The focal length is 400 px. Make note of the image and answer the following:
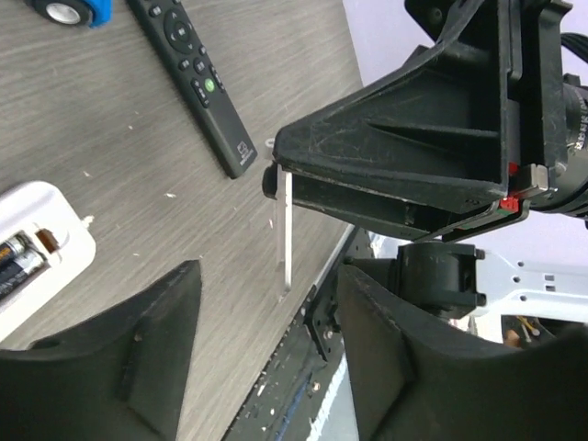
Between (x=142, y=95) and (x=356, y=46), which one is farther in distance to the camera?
(x=356, y=46)

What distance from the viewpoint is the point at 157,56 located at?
0.267m

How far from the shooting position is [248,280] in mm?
337

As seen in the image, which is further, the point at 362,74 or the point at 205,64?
the point at 362,74

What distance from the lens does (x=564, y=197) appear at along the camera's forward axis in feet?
0.591

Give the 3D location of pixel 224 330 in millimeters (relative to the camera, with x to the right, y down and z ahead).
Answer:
(-54, 85, 306)

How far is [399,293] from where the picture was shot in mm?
437

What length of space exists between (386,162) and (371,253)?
1.445ft

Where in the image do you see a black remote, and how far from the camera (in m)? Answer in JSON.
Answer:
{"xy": [193, 79], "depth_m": 0.275}

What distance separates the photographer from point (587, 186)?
0.573 ft

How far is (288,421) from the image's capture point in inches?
14.62

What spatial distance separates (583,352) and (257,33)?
1.293ft

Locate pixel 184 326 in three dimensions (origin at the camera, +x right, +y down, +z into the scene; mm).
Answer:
(-34, 33, 120)

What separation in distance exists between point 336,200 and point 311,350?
287mm

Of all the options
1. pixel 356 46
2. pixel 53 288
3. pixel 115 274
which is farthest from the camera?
pixel 356 46

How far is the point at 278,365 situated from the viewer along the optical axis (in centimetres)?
36.5

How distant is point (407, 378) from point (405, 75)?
11.7 centimetres

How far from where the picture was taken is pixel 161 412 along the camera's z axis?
96 millimetres
